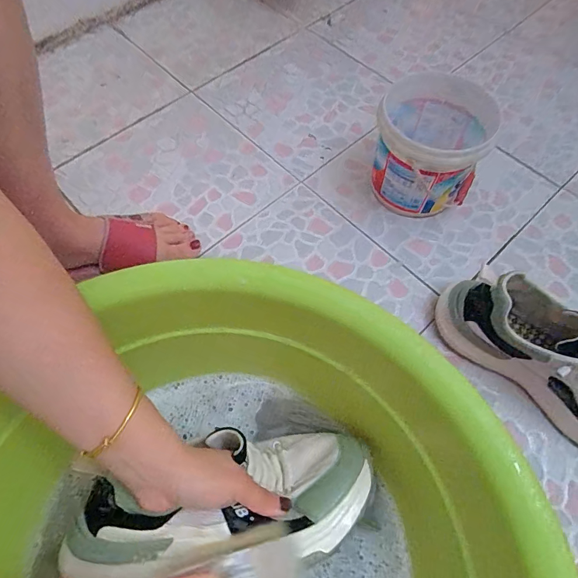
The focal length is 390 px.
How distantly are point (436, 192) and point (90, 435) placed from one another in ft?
1.58

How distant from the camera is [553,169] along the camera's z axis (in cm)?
61.8

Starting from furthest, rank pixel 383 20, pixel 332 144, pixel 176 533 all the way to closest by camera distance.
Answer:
pixel 383 20 → pixel 332 144 → pixel 176 533

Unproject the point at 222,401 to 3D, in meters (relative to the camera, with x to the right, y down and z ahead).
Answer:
(-0.074, 0.126, 0.433)

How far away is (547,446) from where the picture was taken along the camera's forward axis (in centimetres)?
45.0

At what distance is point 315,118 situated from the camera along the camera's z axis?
0.66m

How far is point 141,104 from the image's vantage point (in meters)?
0.69

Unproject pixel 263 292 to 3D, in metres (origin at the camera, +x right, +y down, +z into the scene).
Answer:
(-0.022, 0.003, 0.333)

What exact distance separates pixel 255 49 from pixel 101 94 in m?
0.29

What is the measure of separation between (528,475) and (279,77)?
2.332 feet

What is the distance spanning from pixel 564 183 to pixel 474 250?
8.06 inches

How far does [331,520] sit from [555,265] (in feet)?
1.52

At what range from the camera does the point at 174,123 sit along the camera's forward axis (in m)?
0.67

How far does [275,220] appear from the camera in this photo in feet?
1.93

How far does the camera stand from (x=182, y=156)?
64.1cm

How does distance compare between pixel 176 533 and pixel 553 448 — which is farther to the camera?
pixel 553 448

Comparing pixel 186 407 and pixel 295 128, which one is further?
pixel 295 128

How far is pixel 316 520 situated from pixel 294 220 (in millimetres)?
395

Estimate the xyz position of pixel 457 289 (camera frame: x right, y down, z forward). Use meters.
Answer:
(0.216, 0.000, 0.498)

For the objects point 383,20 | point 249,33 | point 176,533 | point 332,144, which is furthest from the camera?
point 383,20

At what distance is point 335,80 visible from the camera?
2.242 feet

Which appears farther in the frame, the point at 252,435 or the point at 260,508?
the point at 252,435

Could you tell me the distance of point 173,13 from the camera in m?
0.77
